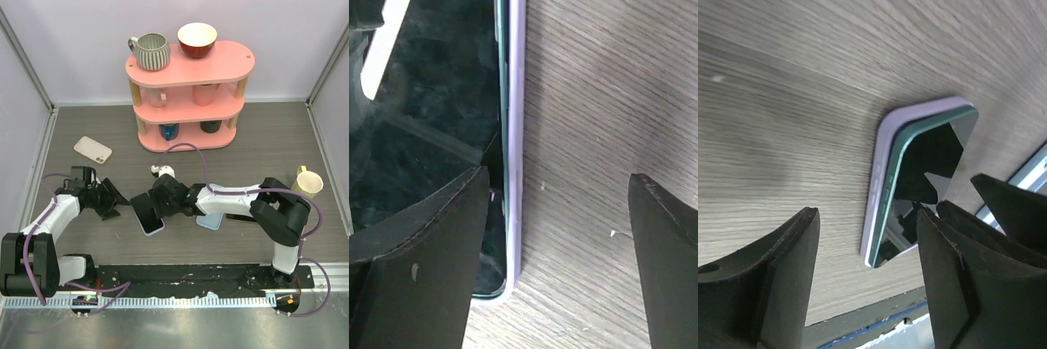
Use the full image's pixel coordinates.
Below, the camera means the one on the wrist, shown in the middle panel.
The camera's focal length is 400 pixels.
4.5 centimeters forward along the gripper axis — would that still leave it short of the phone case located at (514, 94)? No.
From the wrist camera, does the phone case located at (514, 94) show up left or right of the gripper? Confirmed: left.
